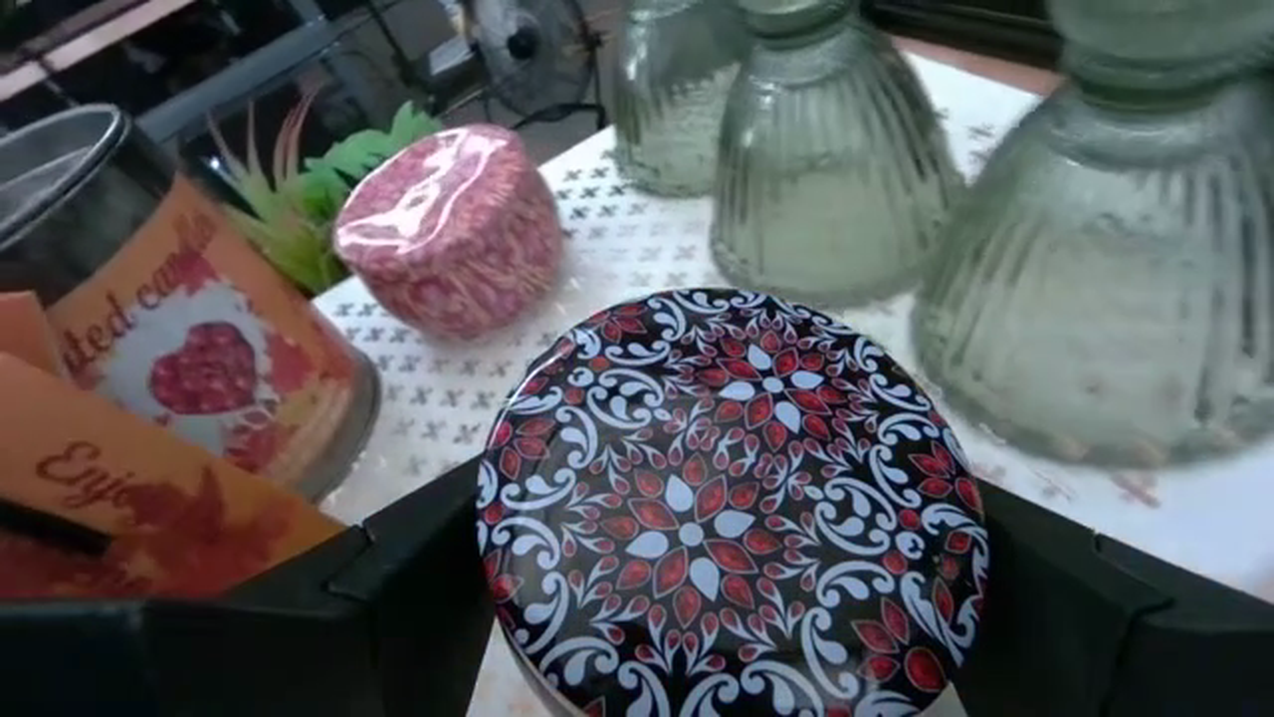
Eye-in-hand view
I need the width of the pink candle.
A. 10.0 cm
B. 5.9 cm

B

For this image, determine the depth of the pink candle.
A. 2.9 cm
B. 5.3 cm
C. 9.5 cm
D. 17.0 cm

D

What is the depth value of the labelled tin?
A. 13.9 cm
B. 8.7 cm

A

